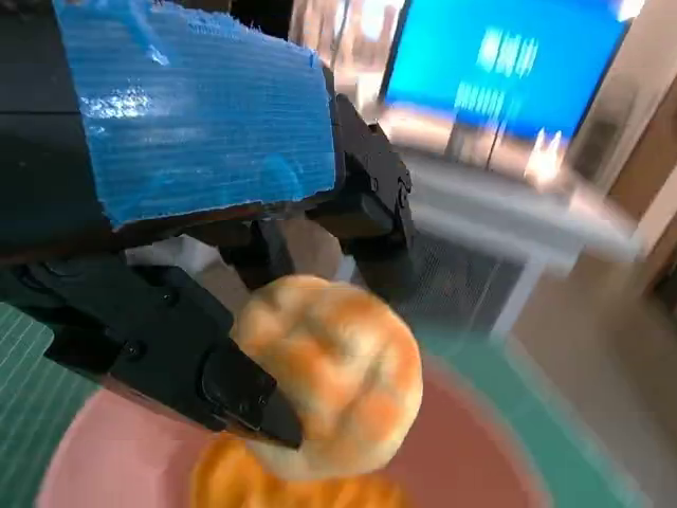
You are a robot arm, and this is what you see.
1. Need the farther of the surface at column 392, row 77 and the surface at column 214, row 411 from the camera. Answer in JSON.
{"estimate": "surface at column 392, row 77"}
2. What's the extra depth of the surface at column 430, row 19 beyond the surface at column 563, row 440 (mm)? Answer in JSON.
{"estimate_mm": 567}
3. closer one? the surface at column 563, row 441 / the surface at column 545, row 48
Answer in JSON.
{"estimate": "surface at column 563, row 441"}
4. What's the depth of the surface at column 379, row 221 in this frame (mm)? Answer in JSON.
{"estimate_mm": 119}
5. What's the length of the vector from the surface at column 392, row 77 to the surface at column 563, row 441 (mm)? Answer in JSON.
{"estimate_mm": 848}
